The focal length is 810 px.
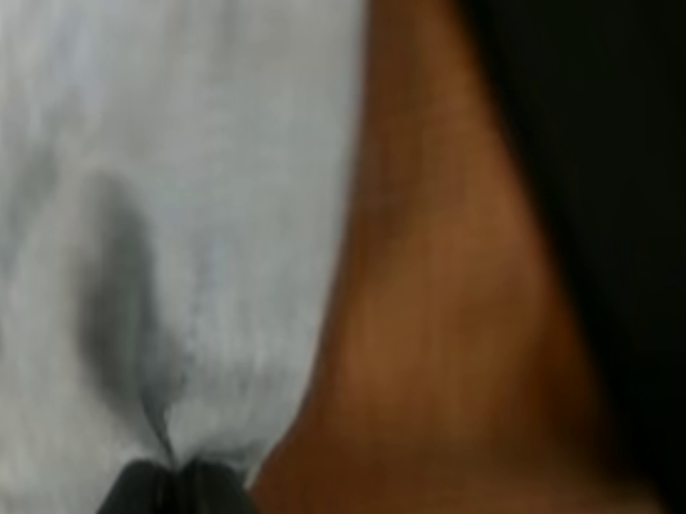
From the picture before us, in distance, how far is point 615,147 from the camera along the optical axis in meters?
0.095

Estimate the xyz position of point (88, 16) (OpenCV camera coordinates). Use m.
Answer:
(-0.032, -0.031, 0.098)

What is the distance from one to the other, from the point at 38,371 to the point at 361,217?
0.150 ft

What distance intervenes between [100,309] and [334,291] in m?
0.029

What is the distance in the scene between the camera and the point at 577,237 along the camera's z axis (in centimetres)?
9.6

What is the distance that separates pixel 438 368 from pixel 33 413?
0.168 ft

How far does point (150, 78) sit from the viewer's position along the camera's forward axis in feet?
0.321

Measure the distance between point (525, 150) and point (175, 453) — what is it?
55mm

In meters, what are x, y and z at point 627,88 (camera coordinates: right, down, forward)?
(0.030, -0.019, 0.094)

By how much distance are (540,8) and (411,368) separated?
0.043 meters

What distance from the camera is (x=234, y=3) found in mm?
96

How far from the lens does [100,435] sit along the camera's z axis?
100 millimetres

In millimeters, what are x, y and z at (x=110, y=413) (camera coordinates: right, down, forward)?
(-29, 20, 100)

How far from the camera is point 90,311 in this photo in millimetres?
99

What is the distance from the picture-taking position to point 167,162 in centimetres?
9.8

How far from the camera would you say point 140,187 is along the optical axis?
98 mm

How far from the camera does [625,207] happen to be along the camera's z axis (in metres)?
0.096
